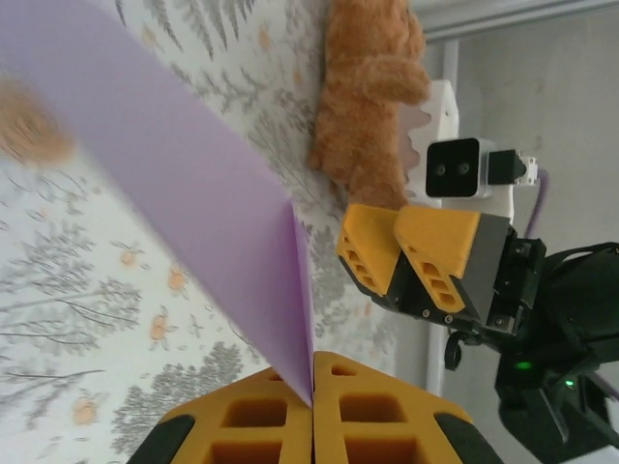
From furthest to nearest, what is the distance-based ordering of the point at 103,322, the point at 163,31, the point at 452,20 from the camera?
the point at 452,20
the point at 163,31
the point at 103,322

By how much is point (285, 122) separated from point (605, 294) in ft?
0.950

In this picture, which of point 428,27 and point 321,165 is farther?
point 428,27

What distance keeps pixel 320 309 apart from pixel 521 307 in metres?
0.270

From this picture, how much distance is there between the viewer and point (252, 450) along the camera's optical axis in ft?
0.194

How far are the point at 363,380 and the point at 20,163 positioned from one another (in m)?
0.198

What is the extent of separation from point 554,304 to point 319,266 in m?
0.245

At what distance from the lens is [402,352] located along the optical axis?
757mm

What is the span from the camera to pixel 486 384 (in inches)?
28.09

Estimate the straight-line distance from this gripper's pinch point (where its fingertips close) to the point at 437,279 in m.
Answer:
0.125

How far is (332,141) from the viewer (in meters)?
0.385

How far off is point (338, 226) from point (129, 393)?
308 millimetres

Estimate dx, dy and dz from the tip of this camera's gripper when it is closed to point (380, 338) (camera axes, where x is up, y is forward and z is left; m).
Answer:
(-0.145, 0.548, -0.125)

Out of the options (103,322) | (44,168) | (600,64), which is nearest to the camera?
(44,168)

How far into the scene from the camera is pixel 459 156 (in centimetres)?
26.0

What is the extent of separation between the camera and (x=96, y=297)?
0.222 m

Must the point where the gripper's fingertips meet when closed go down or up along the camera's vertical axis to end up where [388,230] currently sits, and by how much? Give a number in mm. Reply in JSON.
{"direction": "up", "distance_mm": 36}

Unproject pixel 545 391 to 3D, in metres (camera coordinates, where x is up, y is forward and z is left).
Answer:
(-0.112, 0.264, -0.168)

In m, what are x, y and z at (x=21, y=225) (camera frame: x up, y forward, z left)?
(0.003, 0.188, 0.141)

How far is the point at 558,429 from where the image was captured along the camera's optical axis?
261mm

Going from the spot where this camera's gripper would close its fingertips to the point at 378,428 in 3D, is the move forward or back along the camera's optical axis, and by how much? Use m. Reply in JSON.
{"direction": "back", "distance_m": 0.034}

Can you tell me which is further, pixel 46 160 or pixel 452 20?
pixel 452 20

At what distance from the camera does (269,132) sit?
1.158 feet

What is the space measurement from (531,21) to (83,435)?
2.699 feet

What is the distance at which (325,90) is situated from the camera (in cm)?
40.2

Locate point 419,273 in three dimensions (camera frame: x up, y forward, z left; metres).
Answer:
(-0.021, 0.197, -0.059)

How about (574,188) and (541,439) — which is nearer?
(541,439)
